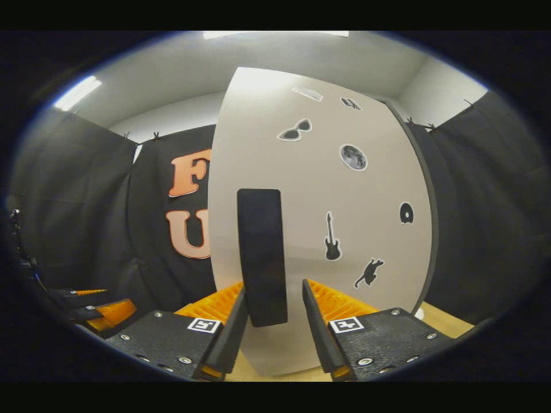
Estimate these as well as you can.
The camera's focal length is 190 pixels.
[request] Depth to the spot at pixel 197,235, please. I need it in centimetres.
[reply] 89.0
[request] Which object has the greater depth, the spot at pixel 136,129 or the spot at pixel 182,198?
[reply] spot at pixel 136,129
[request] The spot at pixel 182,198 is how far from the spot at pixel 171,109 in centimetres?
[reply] 134.6
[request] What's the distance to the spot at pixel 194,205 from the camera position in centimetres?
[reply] 90.7
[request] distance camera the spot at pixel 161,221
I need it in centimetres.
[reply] 90.9
